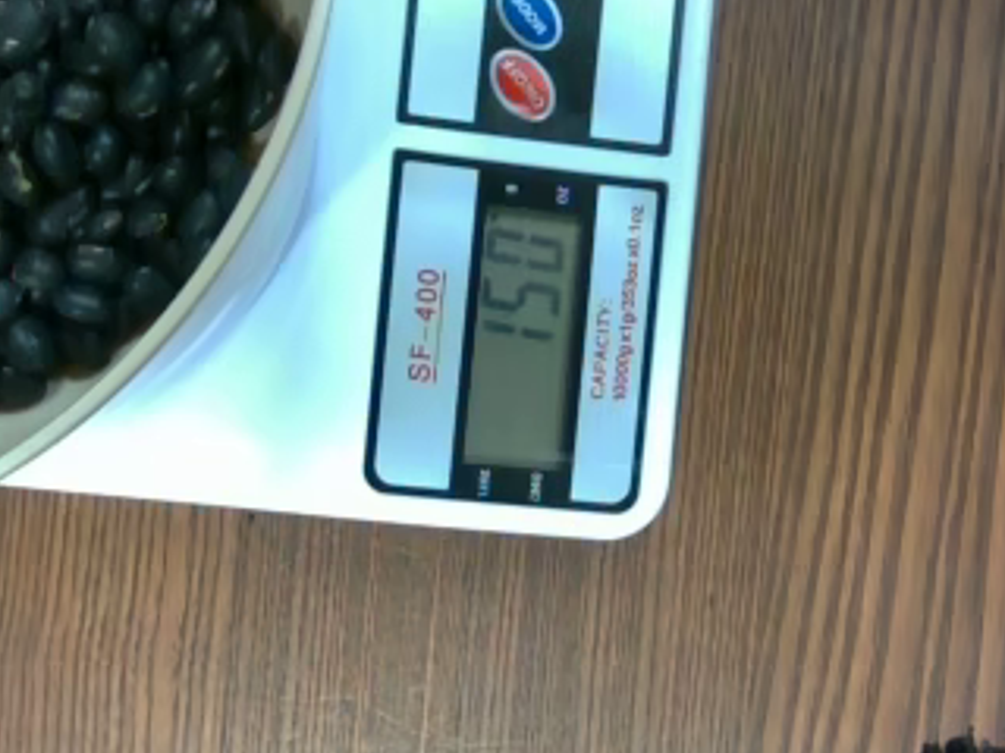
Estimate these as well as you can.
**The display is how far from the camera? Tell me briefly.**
Looks like 20.3 centimetres.

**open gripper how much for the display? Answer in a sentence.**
My estimate is 1.9 centimetres.

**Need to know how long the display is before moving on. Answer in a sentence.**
It measures roughly 5.2 centimetres.

